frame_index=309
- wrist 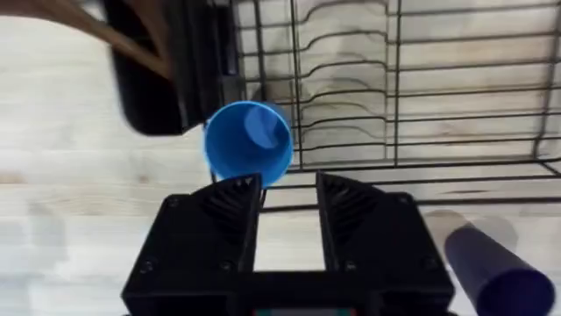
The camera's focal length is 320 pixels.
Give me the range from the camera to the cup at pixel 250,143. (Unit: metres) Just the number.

0.360

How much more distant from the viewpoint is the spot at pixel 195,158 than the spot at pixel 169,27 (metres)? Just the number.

0.170

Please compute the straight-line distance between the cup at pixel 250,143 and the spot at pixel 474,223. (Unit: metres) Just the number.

0.299

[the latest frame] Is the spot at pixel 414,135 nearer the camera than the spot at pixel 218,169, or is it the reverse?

spot at pixel 218,169

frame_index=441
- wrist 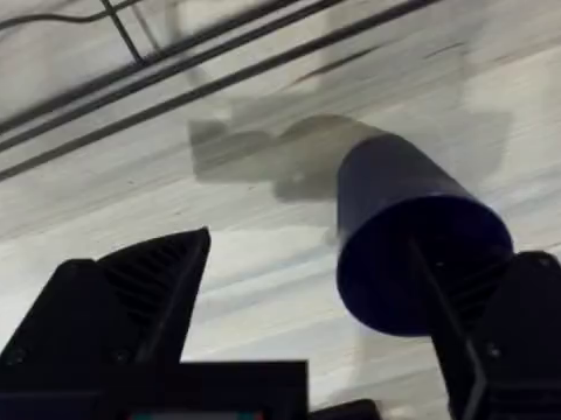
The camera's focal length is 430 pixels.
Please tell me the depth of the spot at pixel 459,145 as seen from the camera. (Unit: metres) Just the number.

0.262

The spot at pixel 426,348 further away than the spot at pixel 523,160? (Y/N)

Y

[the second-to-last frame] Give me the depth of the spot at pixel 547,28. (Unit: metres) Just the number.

0.338

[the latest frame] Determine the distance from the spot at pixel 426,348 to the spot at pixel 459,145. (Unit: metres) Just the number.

0.174

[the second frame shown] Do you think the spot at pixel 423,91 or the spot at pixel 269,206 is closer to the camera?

spot at pixel 423,91

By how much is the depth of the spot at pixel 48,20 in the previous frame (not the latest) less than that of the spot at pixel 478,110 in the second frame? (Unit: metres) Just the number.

0.041

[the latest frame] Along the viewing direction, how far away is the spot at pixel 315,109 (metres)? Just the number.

0.253

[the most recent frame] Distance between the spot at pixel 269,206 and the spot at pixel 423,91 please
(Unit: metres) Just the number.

0.120

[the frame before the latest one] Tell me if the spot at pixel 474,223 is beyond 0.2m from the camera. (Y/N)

Y

